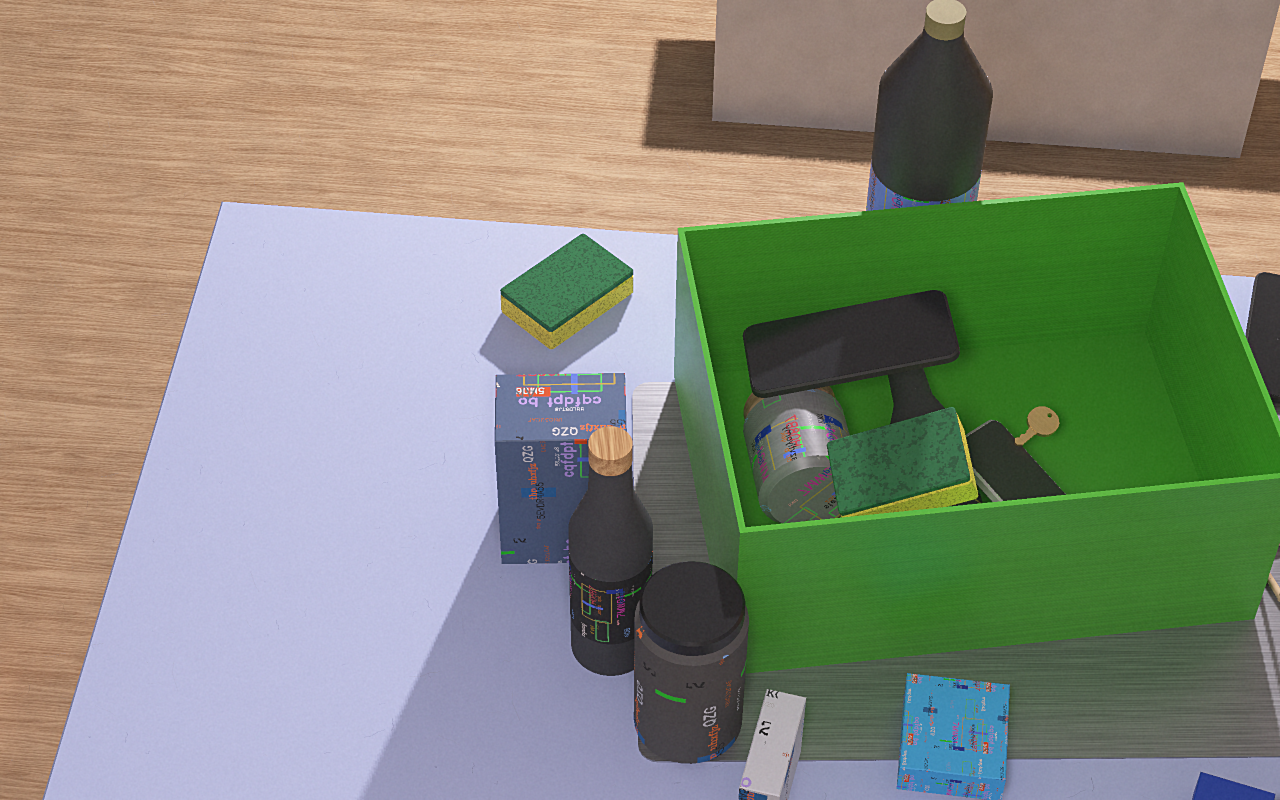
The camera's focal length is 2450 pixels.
Measured from the camera, the jar located at (x=794, y=453) is 5.9 ft away.
Relative to the camera, the box located at (x=547, y=455) sits at a depth of 5.9 ft.
The distance between the lens and the surface at (x=650, y=94) is 11.9 ft.
